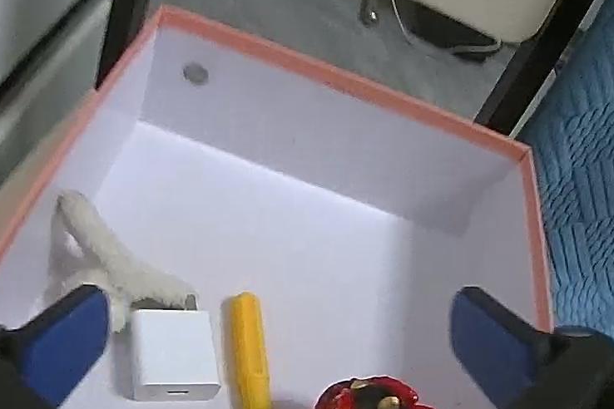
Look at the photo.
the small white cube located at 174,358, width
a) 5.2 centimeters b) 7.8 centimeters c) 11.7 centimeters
a
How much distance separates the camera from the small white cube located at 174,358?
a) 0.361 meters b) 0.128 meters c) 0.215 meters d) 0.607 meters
a
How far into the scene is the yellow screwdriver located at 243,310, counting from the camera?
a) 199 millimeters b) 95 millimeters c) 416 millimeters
c
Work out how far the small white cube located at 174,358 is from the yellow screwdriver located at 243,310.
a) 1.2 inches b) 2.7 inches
b
